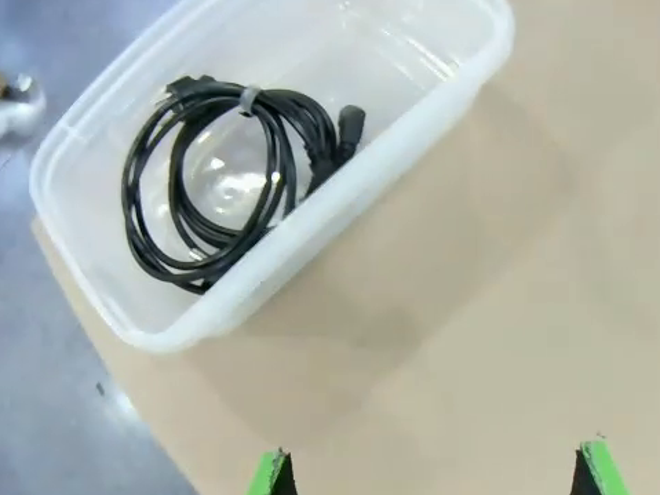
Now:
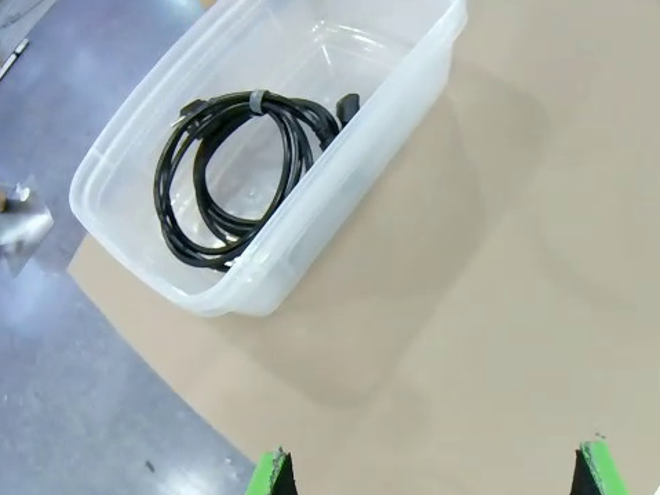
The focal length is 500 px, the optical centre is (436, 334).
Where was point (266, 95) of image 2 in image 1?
[260, 96]
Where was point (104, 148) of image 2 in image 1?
[75, 119]
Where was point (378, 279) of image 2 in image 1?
[347, 322]
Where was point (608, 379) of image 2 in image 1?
[562, 477]
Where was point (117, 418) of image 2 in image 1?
[76, 334]
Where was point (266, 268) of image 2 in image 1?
[223, 319]
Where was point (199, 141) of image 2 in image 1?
[180, 125]
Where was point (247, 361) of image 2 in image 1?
[197, 379]
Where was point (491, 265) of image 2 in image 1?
[470, 334]
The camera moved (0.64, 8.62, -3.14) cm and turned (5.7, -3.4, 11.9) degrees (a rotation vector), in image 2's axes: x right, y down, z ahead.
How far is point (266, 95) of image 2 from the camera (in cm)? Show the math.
Match in image 1: (260, 96)
Lens distortion: too large to triangulate
Depth ~ 35.3 cm
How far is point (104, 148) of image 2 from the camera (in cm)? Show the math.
Match in image 1: (75, 119)
Lens distortion: too large to triangulate
Depth ~ 33.5 cm
